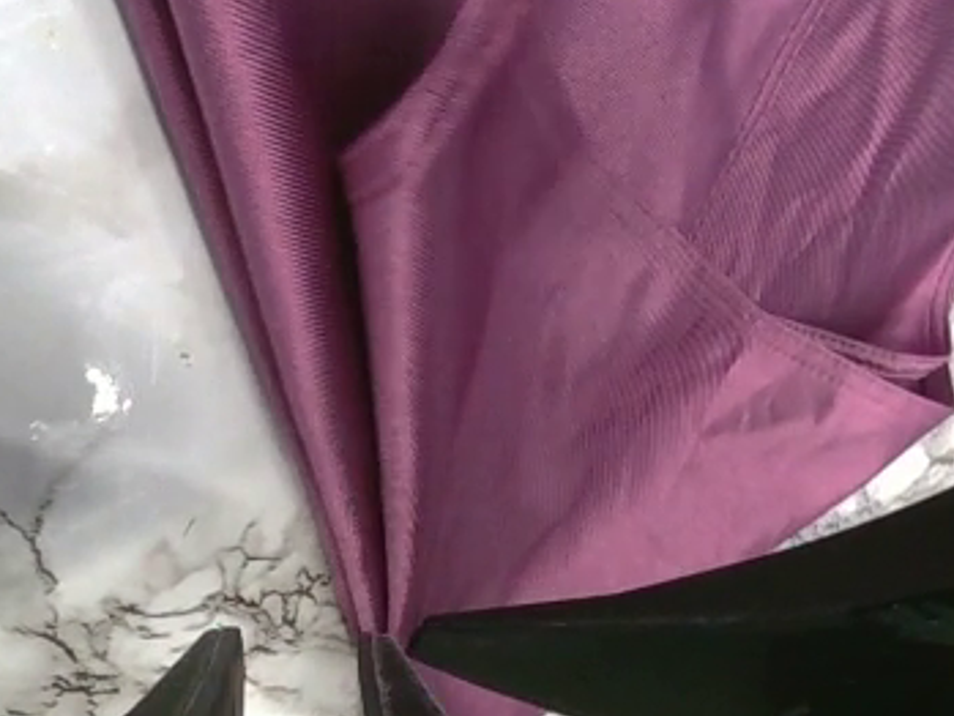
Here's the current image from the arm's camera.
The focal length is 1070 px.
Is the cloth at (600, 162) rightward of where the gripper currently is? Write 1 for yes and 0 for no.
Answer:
1
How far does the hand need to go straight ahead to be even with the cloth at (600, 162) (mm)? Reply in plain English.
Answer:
In the pointing direction, the distance still to close between the jaws and the cloth at (600, 162) is 90 millimeters.
